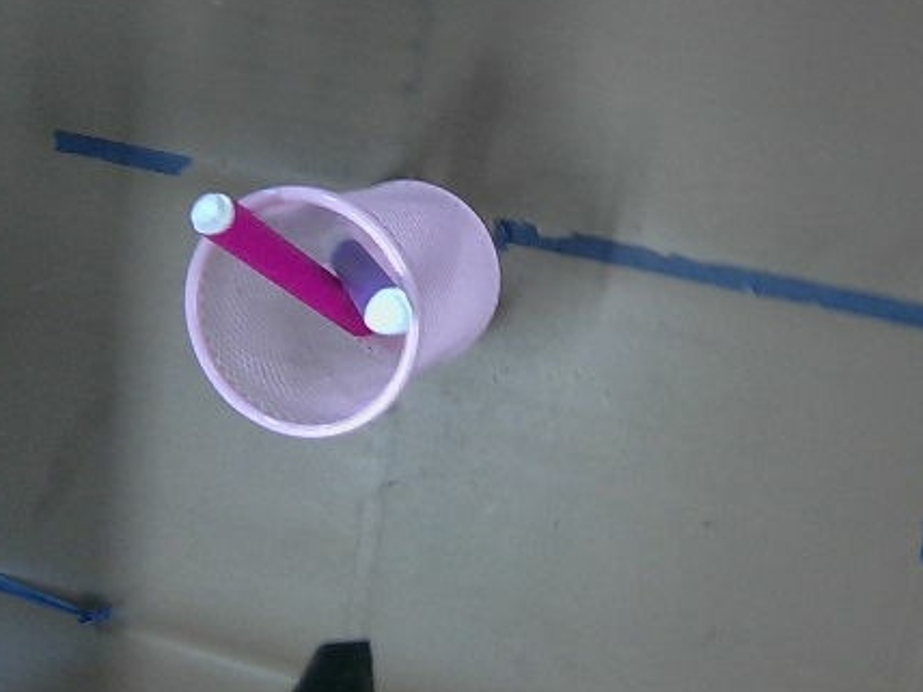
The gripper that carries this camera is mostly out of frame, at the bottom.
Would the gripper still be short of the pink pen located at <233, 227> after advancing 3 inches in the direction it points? yes
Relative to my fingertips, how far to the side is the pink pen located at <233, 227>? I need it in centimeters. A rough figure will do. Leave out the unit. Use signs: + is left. 13
